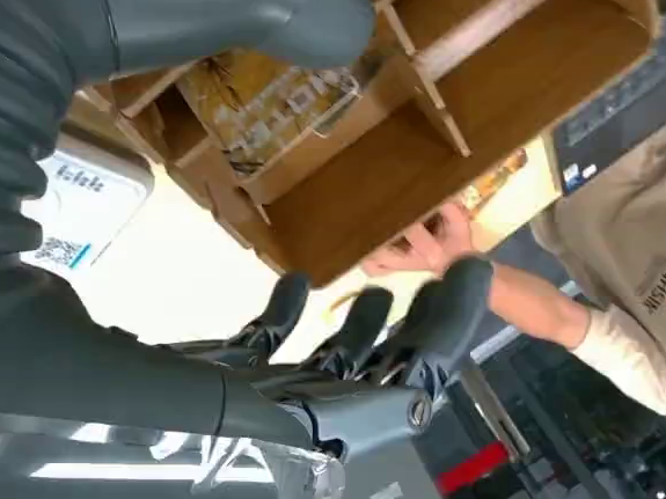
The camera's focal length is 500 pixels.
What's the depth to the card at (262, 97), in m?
The card at (262, 97) sits about 0.183 m away.
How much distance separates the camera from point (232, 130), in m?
Point (232, 130) sits about 0.184 m away.
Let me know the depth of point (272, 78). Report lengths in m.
The depth is 0.183 m.
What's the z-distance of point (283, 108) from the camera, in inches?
It's roughly 7.1 in from the lens.
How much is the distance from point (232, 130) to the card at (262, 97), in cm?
My estimate is 1.6 cm.
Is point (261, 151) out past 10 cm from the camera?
yes
